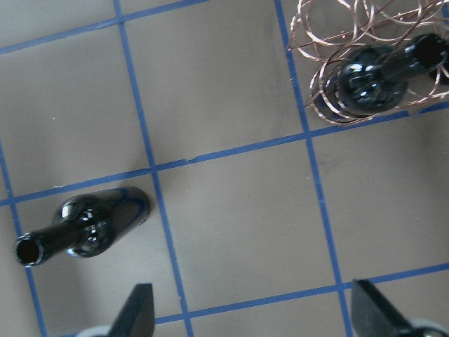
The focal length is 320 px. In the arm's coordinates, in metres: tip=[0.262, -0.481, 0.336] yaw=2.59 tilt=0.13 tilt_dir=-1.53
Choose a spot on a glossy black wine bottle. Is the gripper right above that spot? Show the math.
Glossy black wine bottle: at (92, 220)
Spot straight below the gripper: (250, 208)
Error right in the image ≈ -0.166 m
Error up in the image ≈ 0.008 m (measured parallel to the ground, though from here the point appears below the landing spot)
Image right, in the arm's axes = (cos(yaw), sin(yaw)) = (cos(2.59), sin(2.59)) = (-0.852, 0.524)
Image up, in the arm's axes = (-sin(yaw), cos(yaw)) = (-0.524, -0.852)
Move = error right · image right + error up · image up = -0.166 · (-0.852, 0.524) + 0.008 · (-0.524, -0.852) = (0.137, -0.094) m
Target = tip + move = (0.262, -0.481) + (0.137, -0.094) = (0.399, -0.575) m
Distance to move = √(0.137² + (-0.094)²) = 0.166 m
Lined up (within 0.02 m)? 0.166 ≥ 0.02, so no
